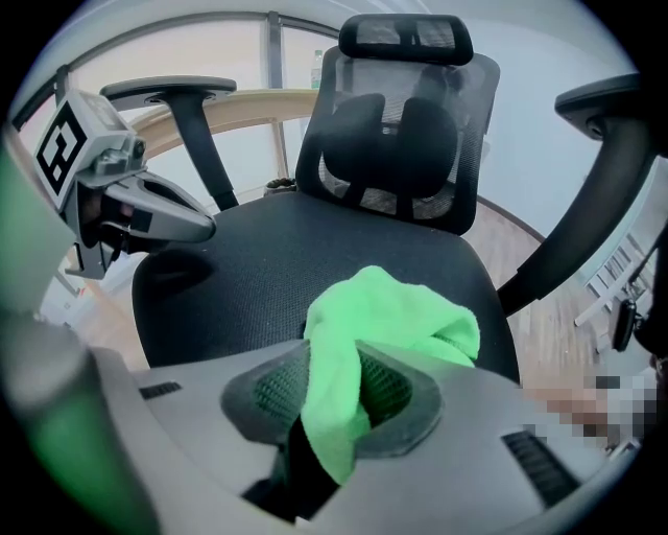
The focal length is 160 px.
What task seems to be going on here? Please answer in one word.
Wiping
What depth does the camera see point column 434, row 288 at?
The camera is 14.7 cm from point column 434, row 288.
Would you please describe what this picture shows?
A gripper holds a bright green cloth in front of a black office chair with armrests and a mesh back, while a second gripper with a black-and-white marker is at the left.
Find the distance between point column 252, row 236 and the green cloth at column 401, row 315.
About 21.6 cm apart.
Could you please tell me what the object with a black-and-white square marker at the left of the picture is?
It is a grey robotic gripper.
